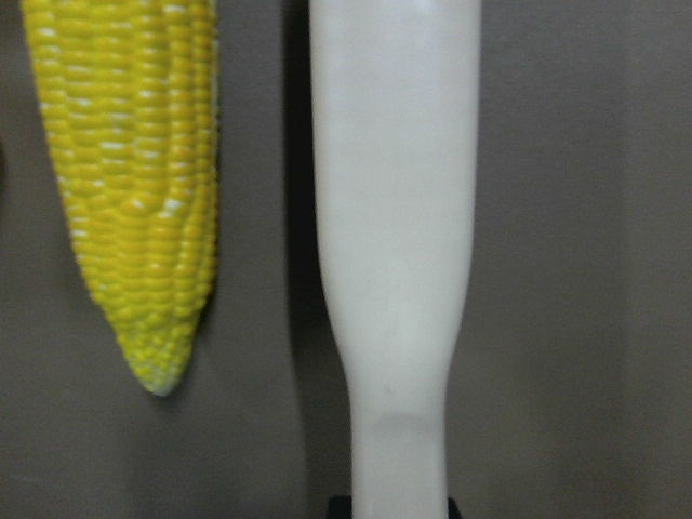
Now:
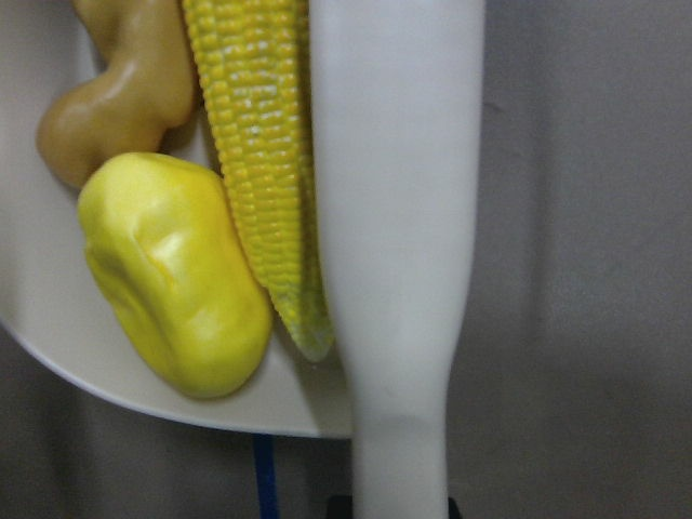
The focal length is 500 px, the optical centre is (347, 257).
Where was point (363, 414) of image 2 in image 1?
moved
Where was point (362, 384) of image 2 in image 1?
moved
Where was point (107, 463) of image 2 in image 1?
out of view
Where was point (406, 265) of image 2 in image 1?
moved
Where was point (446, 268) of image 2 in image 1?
moved
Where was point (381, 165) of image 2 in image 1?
moved
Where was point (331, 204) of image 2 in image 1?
moved
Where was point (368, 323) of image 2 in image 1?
moved
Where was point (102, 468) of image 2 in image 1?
out of view
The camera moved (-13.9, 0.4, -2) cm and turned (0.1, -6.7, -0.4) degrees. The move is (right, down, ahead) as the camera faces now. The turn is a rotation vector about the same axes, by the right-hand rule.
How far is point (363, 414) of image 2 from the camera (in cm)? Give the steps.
In image 1: it moved, so can't triangulate
Depth by eye ~ 12.0 cm
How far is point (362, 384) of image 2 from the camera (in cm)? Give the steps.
In image 1: it moved, so can't triangulate
Depth by eye ~ 11.8 cm
